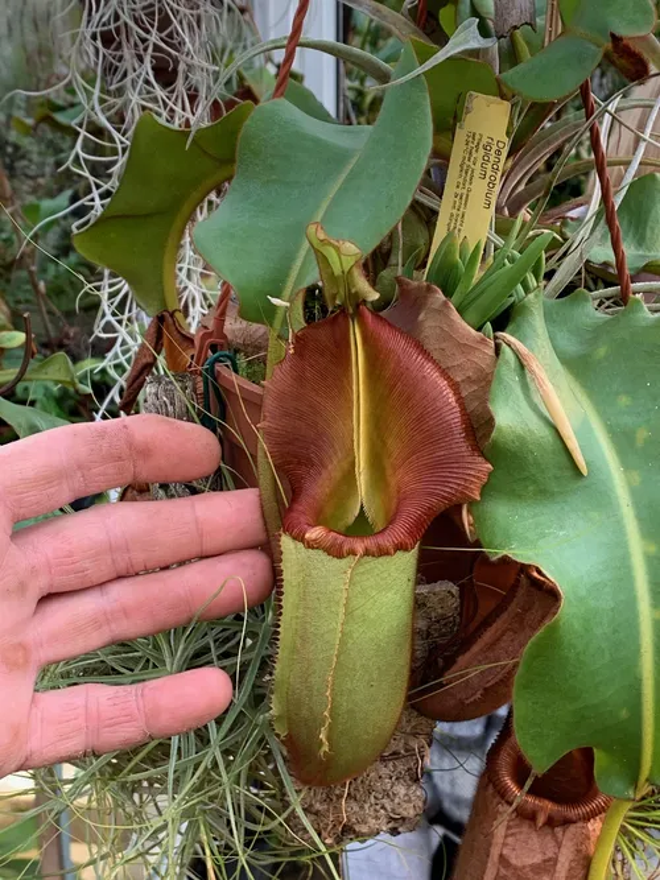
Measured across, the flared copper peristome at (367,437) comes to 3.1 in.
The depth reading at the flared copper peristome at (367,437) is 13.0 in.
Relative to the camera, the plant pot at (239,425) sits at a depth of 15.3 in.
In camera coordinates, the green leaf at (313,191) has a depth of 13.7 in.
